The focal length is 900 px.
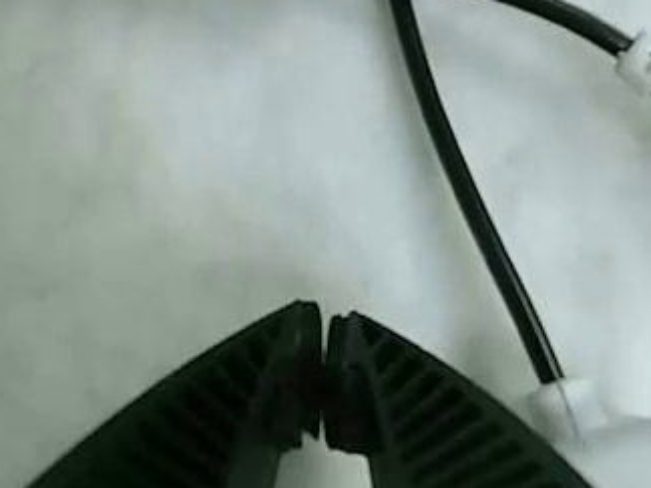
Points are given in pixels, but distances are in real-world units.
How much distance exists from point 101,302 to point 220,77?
39 mm

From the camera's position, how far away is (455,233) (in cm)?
13.8

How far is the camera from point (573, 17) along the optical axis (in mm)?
131

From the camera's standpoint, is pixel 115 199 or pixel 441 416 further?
pixel 115 199

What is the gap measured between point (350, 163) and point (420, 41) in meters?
0.022

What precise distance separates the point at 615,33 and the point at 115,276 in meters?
0.083

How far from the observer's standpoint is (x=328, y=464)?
13.6cm

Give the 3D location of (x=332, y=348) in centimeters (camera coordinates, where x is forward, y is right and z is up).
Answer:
(12.8, 0.1, -1.5)

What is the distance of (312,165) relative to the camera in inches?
5.50

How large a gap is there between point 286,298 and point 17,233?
0.042 m

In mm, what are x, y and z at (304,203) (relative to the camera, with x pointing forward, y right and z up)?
(139, -3, 6)

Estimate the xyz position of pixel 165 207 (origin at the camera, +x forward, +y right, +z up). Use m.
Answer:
(0.140, -0.024, 0.006)

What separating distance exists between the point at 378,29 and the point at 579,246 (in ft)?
0.150

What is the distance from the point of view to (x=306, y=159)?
0.459ft

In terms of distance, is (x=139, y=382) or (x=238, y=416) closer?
(x=238, y=416)

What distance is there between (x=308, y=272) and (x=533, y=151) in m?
0.039

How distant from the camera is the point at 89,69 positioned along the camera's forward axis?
143 millimetres

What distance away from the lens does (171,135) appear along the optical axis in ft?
0.463

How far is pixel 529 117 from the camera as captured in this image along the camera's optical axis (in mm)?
138

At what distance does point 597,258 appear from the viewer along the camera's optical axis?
0.136 meters

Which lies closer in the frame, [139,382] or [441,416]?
[441,416]
